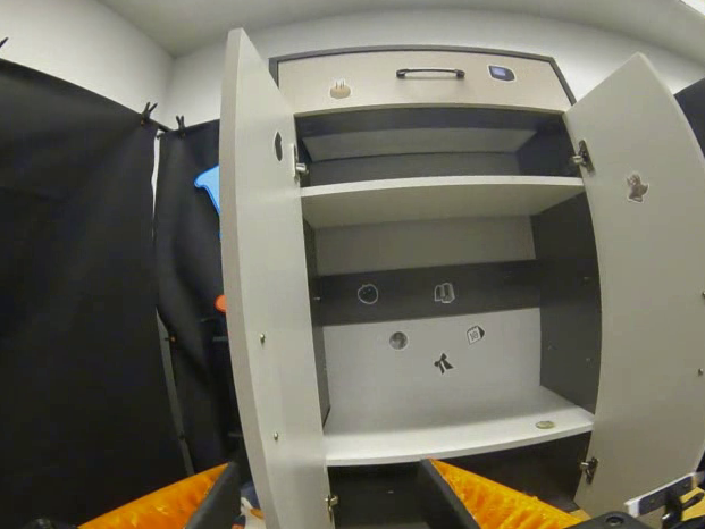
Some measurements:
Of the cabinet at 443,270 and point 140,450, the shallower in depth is the cabinet at 443,270.
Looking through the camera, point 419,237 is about 80.7 centimeters away.
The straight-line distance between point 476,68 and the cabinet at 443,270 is 51.4 centimeters.
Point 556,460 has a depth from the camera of 55.5 centimeters.
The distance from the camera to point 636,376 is 37.7 centimeters.
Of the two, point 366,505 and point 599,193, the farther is point 366,505.
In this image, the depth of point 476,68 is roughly 62.3 centimeters.
